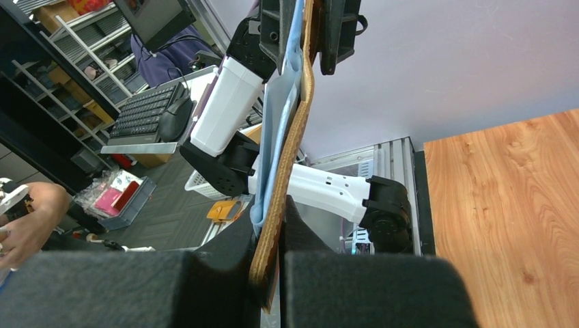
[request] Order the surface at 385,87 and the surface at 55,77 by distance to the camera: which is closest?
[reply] the surface at 385,87
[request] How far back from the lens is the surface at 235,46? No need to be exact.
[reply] 1 foot
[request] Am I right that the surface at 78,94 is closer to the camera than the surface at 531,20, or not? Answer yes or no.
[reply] no
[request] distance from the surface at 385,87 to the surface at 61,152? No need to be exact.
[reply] 14 feet
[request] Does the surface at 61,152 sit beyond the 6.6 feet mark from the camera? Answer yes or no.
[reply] yes
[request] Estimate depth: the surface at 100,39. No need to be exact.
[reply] 12 feet
